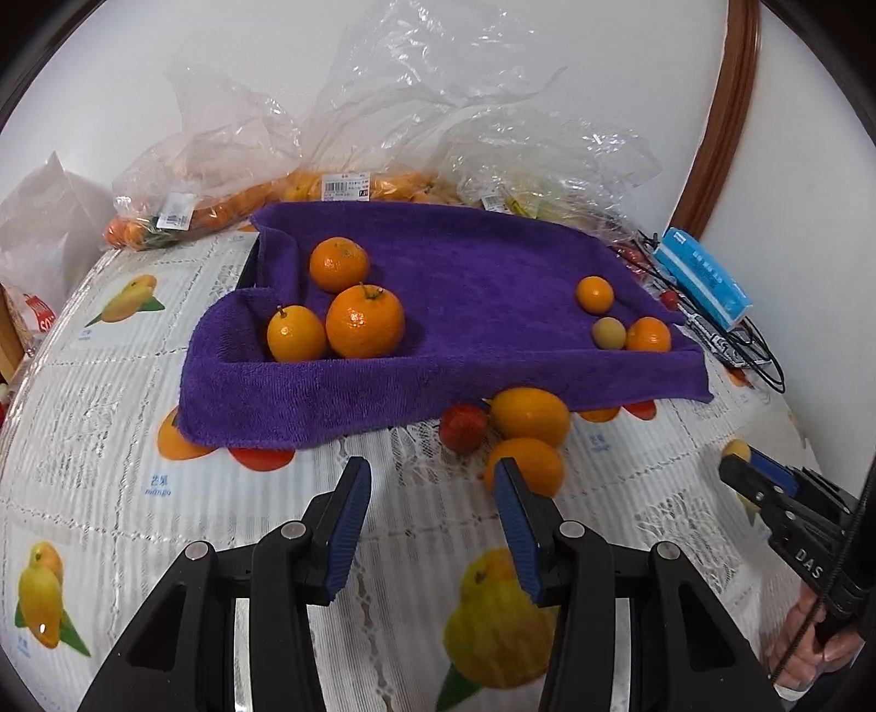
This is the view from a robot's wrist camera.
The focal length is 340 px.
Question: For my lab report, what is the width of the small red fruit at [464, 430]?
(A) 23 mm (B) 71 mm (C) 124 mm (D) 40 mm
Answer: A

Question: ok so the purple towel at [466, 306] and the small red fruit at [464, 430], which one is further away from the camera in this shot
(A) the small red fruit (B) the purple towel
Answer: B

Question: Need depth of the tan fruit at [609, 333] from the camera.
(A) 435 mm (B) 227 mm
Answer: B

